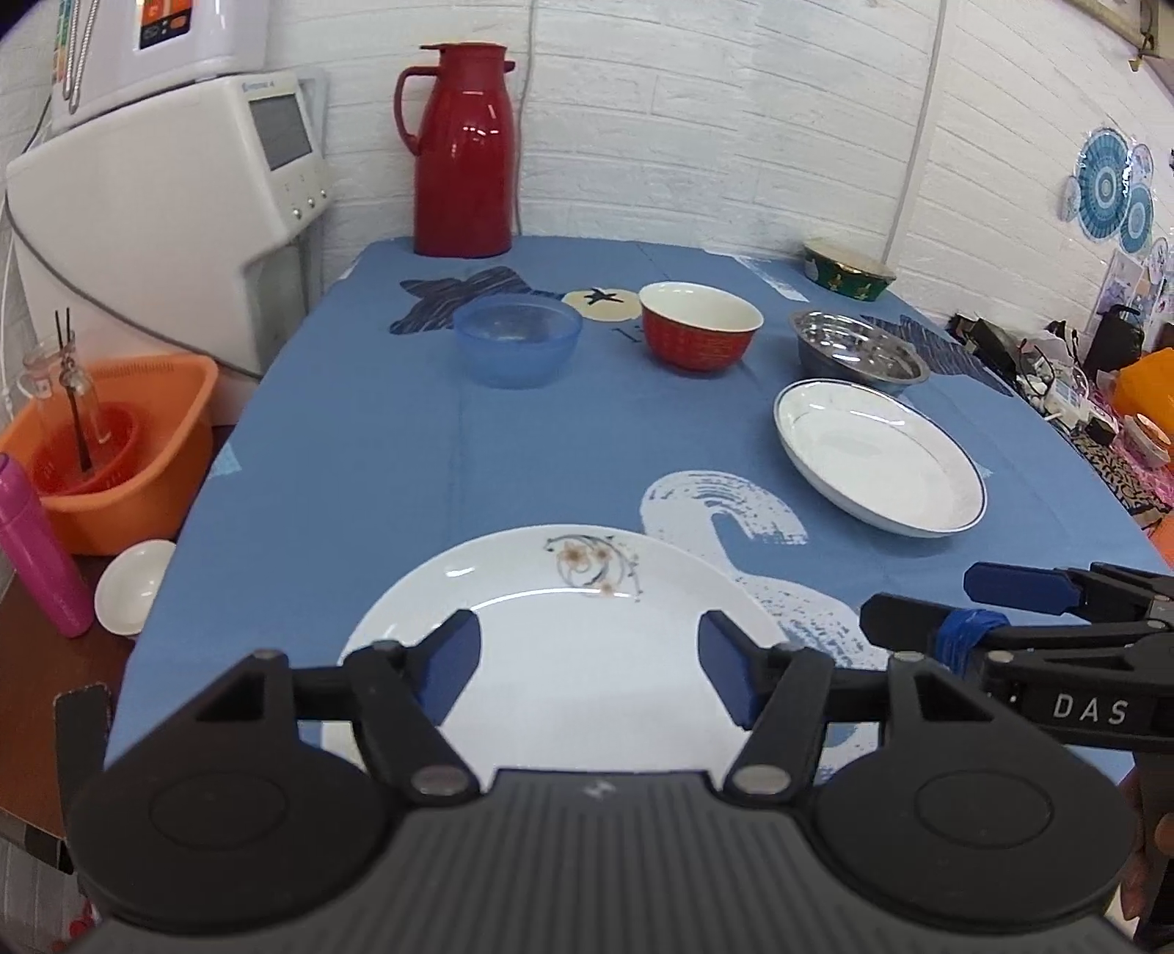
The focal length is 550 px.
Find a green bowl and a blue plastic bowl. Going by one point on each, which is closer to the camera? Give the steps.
Green bowl: pixel (837, 269), depth ~ 72.6 cm
Blue plastic bowl: pixel (536, 349), depth ~ 37.9 cm
Comparison: 37.9 < 72.6
Answer: blue plastic bowl
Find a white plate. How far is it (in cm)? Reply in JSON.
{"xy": [882, 461], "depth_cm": 38.6}
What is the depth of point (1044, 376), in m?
0.831
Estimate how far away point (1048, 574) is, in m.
0.172
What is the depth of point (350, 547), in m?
0.269
